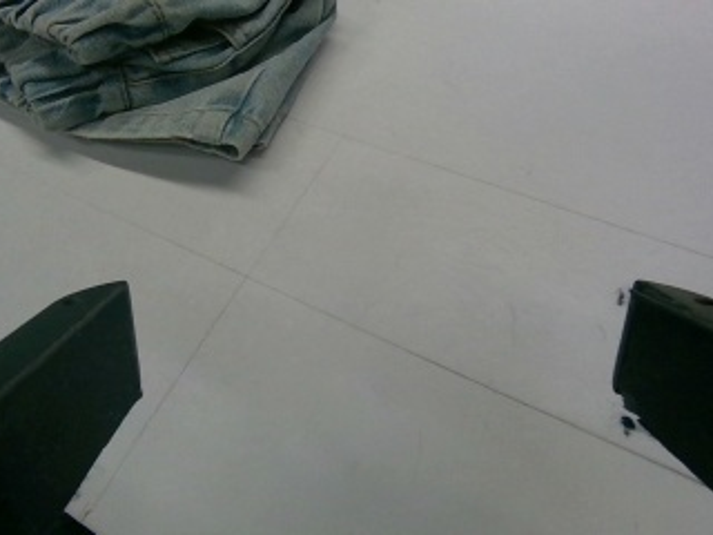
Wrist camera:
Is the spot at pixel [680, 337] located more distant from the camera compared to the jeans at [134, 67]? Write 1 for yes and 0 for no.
0

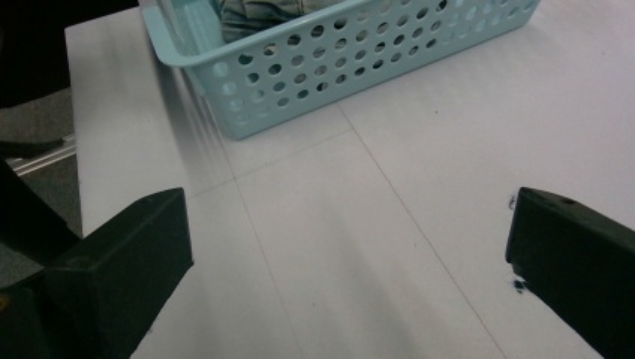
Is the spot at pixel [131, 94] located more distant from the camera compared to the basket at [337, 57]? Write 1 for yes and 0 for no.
1

